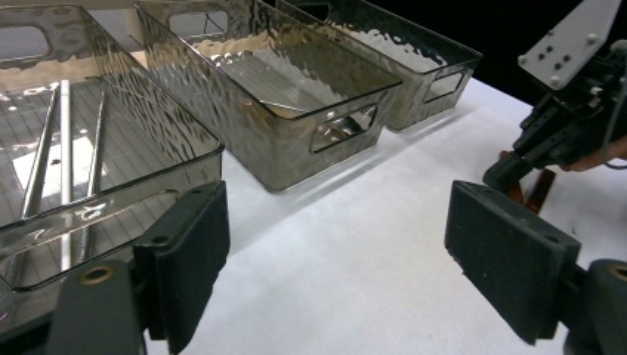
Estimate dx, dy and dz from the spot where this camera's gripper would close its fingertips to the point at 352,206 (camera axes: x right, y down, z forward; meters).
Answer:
(0.025, 0.019, 0.169)

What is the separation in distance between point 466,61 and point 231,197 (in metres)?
0.331

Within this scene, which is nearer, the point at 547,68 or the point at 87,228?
the point at 87,228

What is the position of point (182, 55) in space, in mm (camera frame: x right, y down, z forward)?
(-122, -115, 301)

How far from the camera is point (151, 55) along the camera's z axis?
1.177 feet

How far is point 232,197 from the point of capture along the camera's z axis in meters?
0.266

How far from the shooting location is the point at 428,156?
0.358m

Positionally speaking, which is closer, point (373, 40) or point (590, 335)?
point (590, 335)

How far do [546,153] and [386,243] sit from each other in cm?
17.2

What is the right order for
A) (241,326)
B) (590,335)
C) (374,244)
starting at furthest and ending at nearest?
(374,244) > (241,326) > (590,335)

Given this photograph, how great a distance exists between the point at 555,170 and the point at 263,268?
0.371m

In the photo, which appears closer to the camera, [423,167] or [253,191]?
[253,191]

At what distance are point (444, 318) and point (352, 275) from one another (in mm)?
68

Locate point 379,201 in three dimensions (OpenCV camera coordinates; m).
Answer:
(0.061, 0.023, 0.292)

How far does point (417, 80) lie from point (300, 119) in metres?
0.171

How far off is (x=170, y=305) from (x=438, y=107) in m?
0.420

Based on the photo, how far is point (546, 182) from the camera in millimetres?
359

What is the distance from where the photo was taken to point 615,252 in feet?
0.975

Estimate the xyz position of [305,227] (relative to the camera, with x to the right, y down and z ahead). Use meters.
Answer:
(-0.005, 0.040, 0.255)

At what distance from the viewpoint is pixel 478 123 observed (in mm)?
438

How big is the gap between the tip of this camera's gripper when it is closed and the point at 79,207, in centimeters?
12.3

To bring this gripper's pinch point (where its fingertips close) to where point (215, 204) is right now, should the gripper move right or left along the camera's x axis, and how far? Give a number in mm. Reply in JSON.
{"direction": "left", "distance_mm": 37}

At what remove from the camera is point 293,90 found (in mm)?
411

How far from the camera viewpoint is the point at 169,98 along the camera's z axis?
226 millimetres

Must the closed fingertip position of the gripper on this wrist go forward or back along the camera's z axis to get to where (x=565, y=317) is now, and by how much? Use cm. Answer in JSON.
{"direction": "back", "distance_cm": 4.9}

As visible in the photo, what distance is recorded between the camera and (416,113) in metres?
0.384

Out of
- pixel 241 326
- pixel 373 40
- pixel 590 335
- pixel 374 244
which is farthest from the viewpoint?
pixel 373 40
